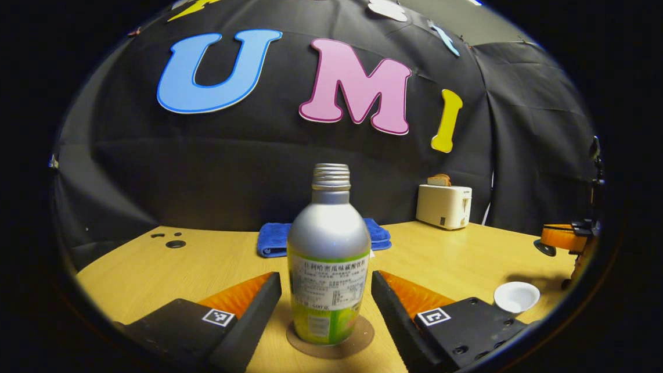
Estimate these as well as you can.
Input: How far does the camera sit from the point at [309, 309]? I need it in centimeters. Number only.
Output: 11.5
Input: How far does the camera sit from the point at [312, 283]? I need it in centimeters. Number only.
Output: 11.3
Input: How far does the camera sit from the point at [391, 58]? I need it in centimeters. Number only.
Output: 45.6
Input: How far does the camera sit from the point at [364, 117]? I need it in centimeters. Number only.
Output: 46.6
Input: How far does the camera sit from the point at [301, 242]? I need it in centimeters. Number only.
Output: 11.7
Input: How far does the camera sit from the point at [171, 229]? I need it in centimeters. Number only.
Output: 37.6
